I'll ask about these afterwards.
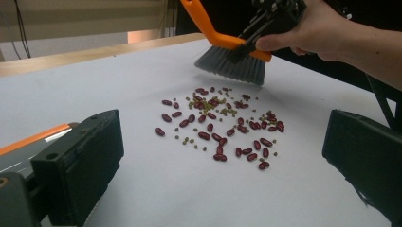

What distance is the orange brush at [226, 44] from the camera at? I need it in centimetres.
I'd say 36 centimeters.
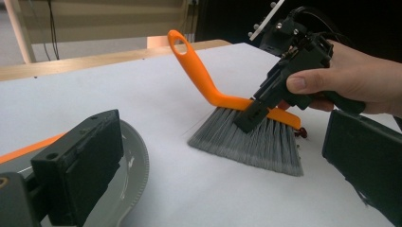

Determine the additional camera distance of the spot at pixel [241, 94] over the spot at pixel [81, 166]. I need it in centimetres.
The spot at pixel [241, 94] is farther by 33 centimeters.
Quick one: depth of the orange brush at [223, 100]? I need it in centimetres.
Its depth is about 26 centimeters.
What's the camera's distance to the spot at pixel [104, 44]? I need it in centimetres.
About 150 centimeters from the camera.
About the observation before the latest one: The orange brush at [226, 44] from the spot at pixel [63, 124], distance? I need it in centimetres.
Around 27 centimeters.
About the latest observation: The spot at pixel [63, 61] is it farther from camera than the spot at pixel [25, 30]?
nope
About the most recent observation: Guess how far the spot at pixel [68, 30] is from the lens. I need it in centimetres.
I'd estimate 129 centimeters.
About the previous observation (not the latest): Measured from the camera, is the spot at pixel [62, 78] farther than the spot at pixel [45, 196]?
yep
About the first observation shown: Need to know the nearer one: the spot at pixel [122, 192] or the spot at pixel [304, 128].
The closer one is the spot at pixel [122, 192].
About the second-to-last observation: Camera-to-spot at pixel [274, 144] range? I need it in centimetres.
Depth: 28 centimeters.
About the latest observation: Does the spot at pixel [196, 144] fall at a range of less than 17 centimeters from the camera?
nope
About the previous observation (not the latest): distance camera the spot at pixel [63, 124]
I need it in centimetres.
Depth: 24 centimeters.
